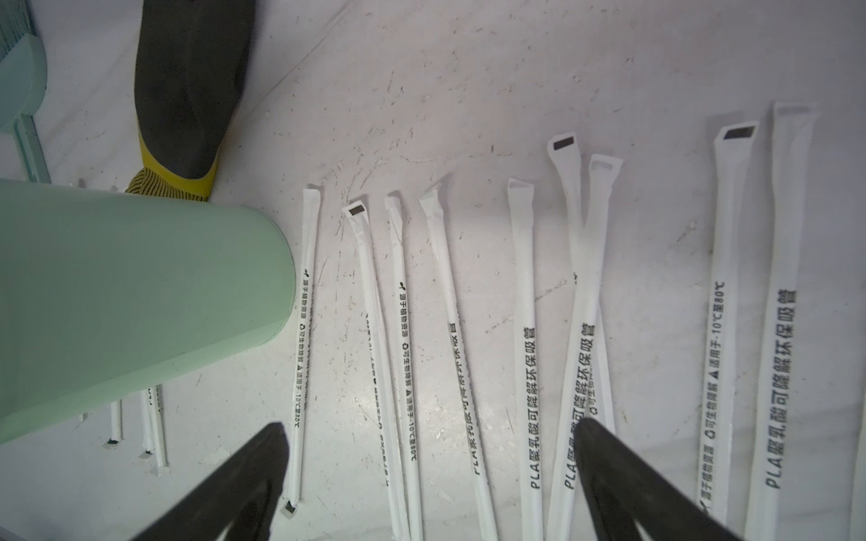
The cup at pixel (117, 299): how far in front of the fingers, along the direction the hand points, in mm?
About 45 mm, forward only.
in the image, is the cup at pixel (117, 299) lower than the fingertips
No.
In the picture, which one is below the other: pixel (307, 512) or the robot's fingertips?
Pixel (307, 512) appears below the robot's fingertips in the picture.
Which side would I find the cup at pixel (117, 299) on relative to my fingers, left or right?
For the cup at pixel (117, 299), it's left.
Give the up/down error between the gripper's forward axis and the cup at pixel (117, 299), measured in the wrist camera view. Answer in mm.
Jog 18 mm up.
